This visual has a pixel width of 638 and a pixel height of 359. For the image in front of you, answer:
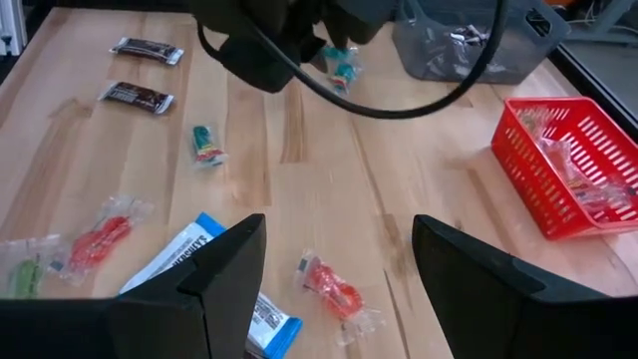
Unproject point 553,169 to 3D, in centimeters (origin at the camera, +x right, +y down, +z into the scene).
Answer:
(20.7, -0.8, 28.2)

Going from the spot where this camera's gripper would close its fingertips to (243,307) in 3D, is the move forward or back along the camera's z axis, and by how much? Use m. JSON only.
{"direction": "back", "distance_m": 0.028}

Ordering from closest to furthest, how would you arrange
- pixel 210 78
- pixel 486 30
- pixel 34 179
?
pixel 34 179 < pixel 210 78 < pixel 486 30

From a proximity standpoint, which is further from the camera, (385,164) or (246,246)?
(385,164)

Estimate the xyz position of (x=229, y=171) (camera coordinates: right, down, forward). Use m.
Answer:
(-0.084, -0.006, 0.307)

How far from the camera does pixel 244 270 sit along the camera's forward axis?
0.081 m

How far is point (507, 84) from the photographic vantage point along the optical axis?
0.451m

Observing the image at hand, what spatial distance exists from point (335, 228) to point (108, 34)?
1.265 ft

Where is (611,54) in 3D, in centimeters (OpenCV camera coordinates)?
(209.9, -88.1, 229.3)

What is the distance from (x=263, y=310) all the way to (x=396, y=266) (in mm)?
114

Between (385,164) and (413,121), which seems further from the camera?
(413,121)

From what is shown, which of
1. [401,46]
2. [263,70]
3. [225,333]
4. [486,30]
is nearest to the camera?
[225,333]

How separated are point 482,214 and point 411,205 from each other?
0.072 metres

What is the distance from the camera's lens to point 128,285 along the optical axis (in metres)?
0.227

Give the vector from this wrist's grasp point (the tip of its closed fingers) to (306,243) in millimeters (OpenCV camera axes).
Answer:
(-20, 37, 163)

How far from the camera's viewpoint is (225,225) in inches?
10.76

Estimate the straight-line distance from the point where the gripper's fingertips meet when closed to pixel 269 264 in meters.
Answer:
0.165

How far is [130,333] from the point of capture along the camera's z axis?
0.037 meters

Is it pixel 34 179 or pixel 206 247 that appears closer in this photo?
pixel 206 247

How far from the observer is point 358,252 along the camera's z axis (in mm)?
273

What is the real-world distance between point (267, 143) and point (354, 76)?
0.157m

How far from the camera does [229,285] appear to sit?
70mm

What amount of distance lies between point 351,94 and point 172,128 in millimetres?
207

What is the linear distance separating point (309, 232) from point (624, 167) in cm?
32.0

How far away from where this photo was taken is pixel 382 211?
30.0cm

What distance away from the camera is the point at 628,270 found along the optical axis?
0.294m

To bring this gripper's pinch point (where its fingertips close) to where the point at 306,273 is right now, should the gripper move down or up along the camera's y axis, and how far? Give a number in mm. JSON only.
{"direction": "down", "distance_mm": 57}
